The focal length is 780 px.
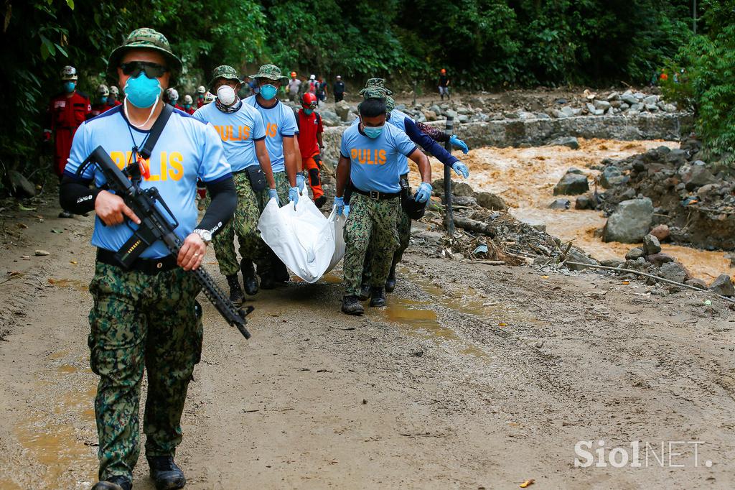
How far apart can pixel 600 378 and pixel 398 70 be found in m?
30.1

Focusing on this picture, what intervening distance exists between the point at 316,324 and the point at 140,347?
10.5 ft

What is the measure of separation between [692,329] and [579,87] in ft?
115

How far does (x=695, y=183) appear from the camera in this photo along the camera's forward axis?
14.3 metres

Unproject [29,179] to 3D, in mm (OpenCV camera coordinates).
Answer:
(-5250, -1019, 12109)

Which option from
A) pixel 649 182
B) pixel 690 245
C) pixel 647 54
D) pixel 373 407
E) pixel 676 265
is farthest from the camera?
pixel 647 54

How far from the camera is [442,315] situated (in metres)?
6.89

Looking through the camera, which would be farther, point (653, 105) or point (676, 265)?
point (653, 105)

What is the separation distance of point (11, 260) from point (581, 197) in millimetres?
12524

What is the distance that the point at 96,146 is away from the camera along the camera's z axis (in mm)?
3383

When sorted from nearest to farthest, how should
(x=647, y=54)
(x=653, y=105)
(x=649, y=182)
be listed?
(x=649, y=182), (x=653, y=105), (x=647, y=54)

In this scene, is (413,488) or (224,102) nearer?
(413,488)

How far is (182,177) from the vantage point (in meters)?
3.44

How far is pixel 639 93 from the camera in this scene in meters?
33.1

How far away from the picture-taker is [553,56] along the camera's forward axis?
3803 centimetres

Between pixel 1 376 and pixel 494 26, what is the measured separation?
3476 centimetres

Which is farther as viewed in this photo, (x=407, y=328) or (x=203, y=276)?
(x=407, y=328)

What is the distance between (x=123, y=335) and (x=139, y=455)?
0.89 m

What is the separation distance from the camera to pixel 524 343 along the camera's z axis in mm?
6023

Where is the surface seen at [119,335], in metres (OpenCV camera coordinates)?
(-1.05, 0.38, 3.29)

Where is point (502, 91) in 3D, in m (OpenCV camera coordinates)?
(6.44, -7.29, 37.16)

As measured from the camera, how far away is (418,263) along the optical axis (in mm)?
9055

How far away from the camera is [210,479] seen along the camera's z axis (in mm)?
3783
